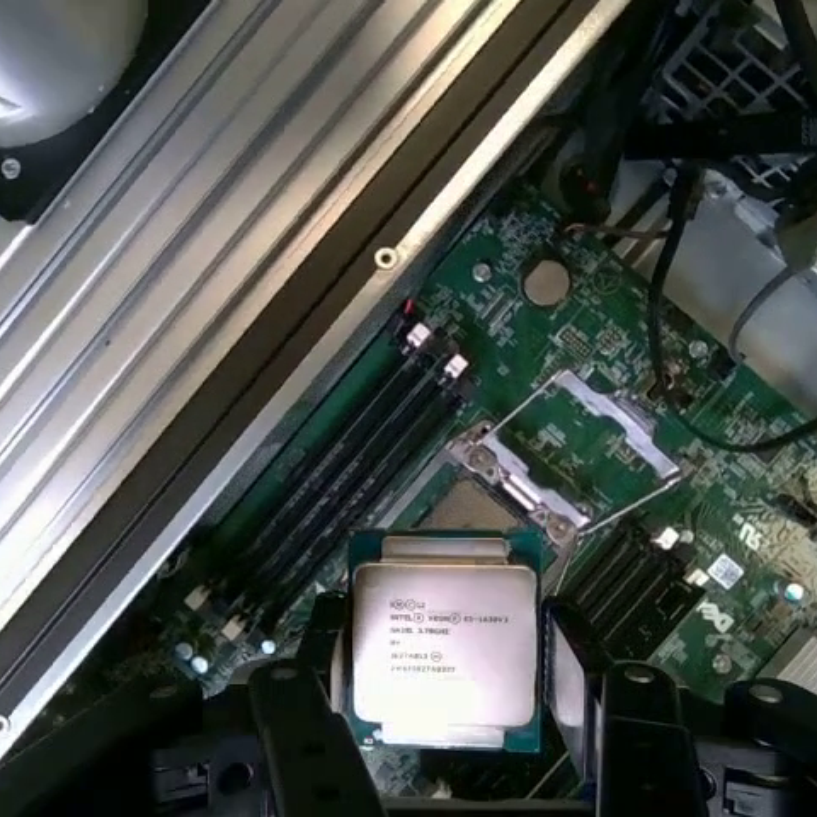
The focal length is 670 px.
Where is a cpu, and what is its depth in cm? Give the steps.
Position in the image: (445, 639)
Edges: (444, 531), (444, 746)
Apparent size = 746 - 531 = 215 px
Actual size ≈ 4.4 cm
Depth = focal length × actual size / apparent size = 670 × 4.4 / 215 = 13.7 cm
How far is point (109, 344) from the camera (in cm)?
32.6
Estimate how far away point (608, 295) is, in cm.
29.4
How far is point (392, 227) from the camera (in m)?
0.146
